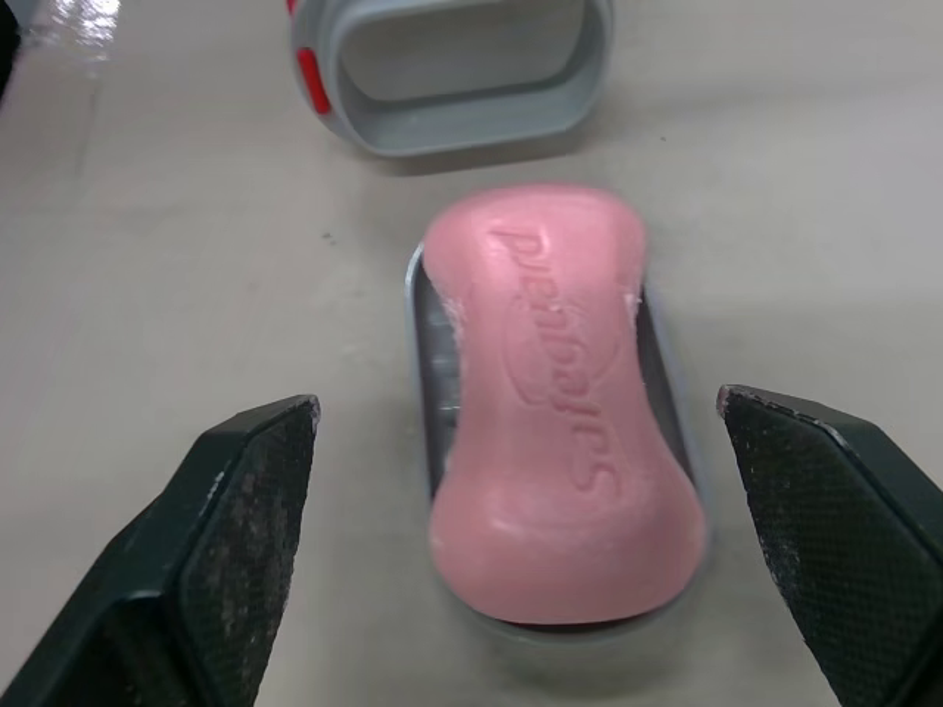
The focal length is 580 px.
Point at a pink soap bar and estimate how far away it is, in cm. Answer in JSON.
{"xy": [568, 516], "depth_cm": 9.2}
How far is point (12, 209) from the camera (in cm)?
15.4
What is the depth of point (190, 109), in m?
0.167
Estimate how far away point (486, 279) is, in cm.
10.9
